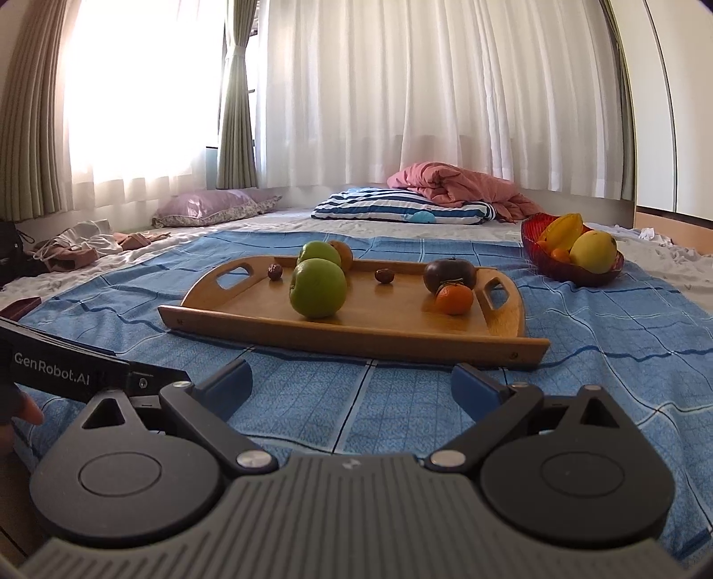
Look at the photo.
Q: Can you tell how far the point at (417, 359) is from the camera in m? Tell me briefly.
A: It's about 0.3 meters away.
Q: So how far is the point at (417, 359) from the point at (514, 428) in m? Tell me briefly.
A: ~0.2 meters
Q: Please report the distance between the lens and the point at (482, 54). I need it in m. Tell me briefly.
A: Looks like 1.4 meters.
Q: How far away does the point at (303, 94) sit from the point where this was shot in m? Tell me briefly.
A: Its depth is about 1.7 meters.
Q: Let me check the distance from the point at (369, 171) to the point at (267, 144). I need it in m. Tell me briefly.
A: Roughly 0.6 meters.
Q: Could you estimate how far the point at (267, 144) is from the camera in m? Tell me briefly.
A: Its depth is about 1.8 meters.
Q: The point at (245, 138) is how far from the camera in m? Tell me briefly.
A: About 1.7 meters from the camera.
